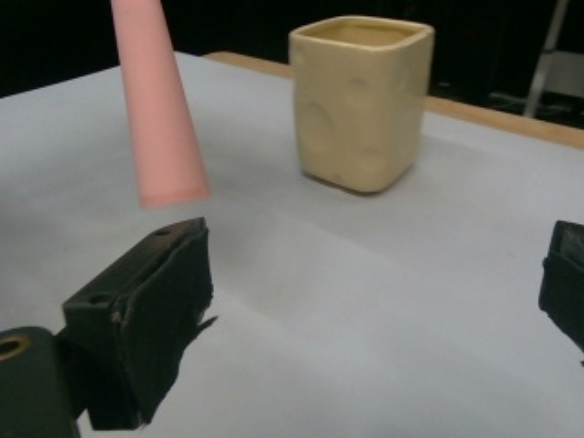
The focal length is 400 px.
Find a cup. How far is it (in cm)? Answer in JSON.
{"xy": [360, 57], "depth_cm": 24.2}
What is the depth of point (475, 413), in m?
0.17
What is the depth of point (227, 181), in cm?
32.6
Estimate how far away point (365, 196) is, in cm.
30.7
